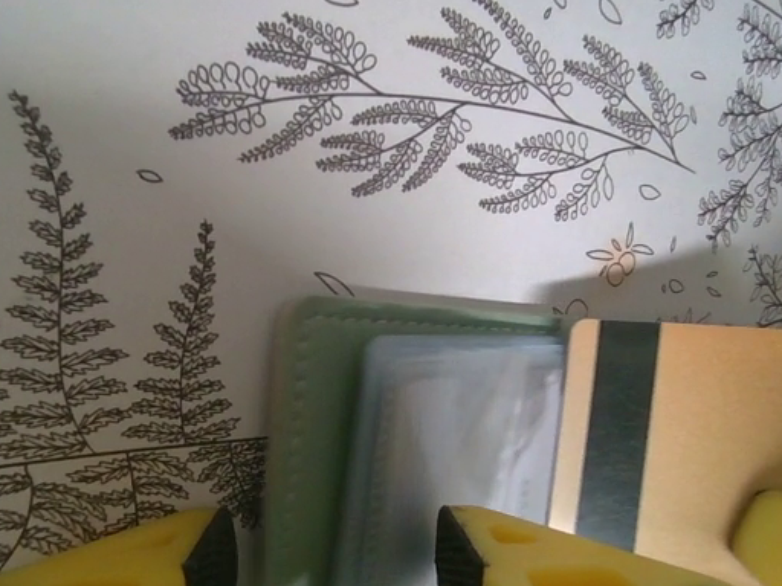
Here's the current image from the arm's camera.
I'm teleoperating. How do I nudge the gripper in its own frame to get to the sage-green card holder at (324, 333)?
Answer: 2 mm to the left; 27 mm up; 16 mm forward
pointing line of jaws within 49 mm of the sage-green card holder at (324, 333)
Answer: yes
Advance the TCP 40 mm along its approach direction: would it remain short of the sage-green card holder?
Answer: no
